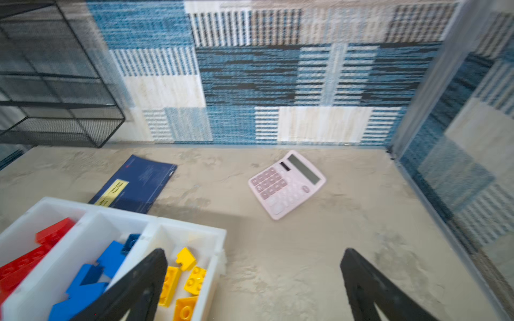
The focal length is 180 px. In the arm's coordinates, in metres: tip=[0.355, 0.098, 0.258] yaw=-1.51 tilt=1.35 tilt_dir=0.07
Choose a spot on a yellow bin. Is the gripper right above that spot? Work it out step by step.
Yellow bin: pixel (219, 250)
Spot straight below the gripper: below the image
Error right in the image ≈ -0.054 m
Error up in the image ≈ 0.083 m
Image right, in the arm's axes = (cos(yaw), sin(yaw)) = (cos(-1.51), sin(-1.51)) = (0.061, -0.998)
Image up, in the arm's axes = (-sin(yaw), cos(yaw)) = (0.998, 0.061)
Move = error right × image right + error up × image up = -0.054 × (0.061, -0.998) + 0.083 × (0.998, 0.061) = (0.080, 0.059) m
Target = tip + move = (0.355, 0.098) + (0.080, 0.059) = (0.435, 0.157) m
Distance to move = √(0.080² + 0.059²) = 0.099 m
Lined up (within 0.02 m)? 0.099 ≥ 0.02, so no
